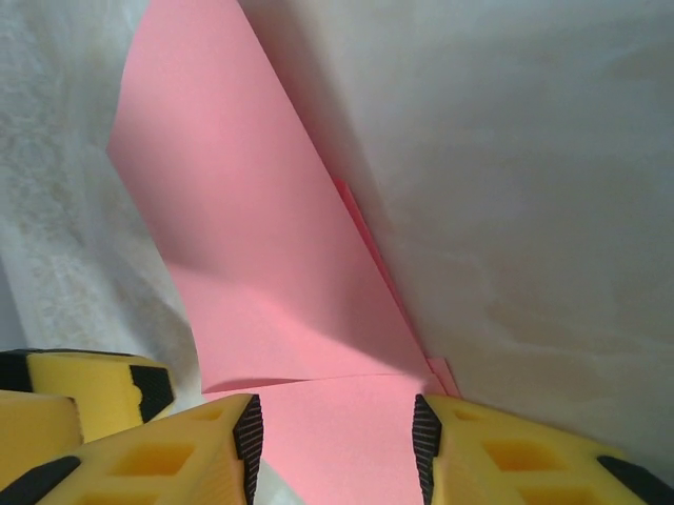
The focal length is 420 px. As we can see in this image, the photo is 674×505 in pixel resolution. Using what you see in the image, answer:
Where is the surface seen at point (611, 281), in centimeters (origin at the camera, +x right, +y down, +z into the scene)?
(4.2, 0.4, 6.2)

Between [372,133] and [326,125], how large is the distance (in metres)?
0.01

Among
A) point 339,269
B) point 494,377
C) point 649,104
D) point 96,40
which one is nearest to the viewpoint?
point 649,104

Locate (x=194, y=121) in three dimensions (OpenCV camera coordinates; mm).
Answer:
(-44, -42, 126)

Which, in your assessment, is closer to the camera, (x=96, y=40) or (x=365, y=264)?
(x=365, y=264)

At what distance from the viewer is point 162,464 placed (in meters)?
0.07

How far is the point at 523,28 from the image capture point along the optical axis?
6.1cm

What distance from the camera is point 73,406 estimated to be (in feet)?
0.36

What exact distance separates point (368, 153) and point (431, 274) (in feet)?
0.09

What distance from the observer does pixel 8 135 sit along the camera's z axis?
294 millimetres

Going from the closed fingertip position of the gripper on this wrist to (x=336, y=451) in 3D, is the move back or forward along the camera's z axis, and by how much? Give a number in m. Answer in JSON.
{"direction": "forward", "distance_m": 0.028}

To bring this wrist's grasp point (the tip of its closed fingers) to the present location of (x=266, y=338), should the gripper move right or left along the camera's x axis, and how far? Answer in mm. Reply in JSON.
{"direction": "left", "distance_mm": 23}

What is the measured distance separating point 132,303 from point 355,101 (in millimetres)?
174

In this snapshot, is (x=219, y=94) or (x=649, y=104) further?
(x=219, y=94)

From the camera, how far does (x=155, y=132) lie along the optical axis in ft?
0.47

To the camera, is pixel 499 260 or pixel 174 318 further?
pixel 174 318

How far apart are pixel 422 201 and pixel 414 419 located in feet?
0.17

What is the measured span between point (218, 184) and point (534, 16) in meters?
0.09

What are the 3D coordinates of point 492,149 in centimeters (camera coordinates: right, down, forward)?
(2.6, -1.8, 6.9)

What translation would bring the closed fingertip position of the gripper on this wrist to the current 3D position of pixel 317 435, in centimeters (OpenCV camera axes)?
(-0.7, 1.9, 3.2)

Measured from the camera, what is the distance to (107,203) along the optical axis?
0.642 ft

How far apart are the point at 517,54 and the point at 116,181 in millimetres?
172

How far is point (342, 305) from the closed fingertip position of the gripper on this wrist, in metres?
0.03

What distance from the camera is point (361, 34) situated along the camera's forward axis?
3.15 inches

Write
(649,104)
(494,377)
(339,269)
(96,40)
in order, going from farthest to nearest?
1. (96,40)
2. (339,269)
3. (494,377)
4. (649,104)

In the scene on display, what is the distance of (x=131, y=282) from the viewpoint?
0.666ft

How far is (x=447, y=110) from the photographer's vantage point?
0.238 ft
